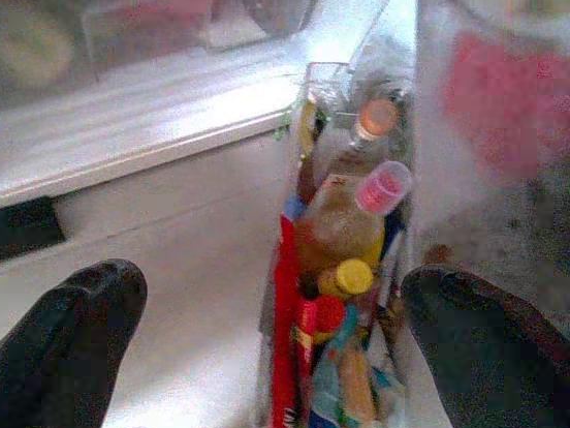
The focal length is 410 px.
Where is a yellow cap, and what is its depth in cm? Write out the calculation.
Location: (353, 274)
Endpoints: (336, 276), (373, 276)
Size in pixels = 373 - 336 = 37 px
Physical size ~ 3.0 cm
Depth = focal length * physical size / size in pixels = 410 * 3.0 / 37 = 33.2 cm
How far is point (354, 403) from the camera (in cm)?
32.9
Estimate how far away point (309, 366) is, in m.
0.341
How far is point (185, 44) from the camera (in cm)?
58.8
